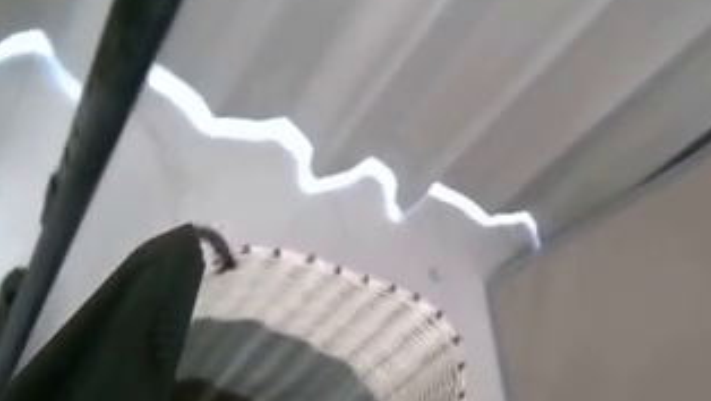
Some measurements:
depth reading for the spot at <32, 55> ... 4 feet
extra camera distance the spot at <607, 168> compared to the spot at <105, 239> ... 1 foot
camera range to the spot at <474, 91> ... 4 feet
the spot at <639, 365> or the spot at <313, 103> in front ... The spot at <639, 365>
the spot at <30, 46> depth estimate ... 4 feet
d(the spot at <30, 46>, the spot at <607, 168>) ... 4 feet
